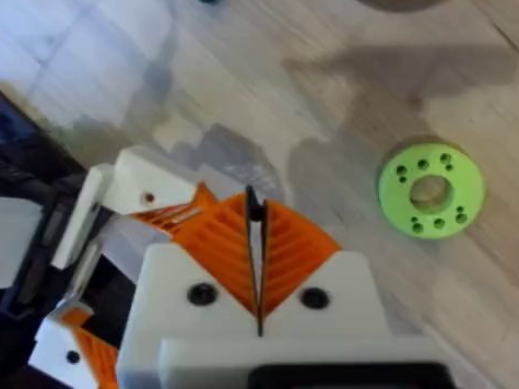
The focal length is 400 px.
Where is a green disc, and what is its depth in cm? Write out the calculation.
Pixel: (438, 217)
Edge pixels: (431, 143), (431, 238)
Apparent size = 238 - 143 = 95 px
Physical size ~ 8.9 cm
Depth = focal length * physical size / apparent size = 400 * 8.9 / 95 = 37.5 cm
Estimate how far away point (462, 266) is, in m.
0.39
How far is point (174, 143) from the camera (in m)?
0.42
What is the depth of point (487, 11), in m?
0.33
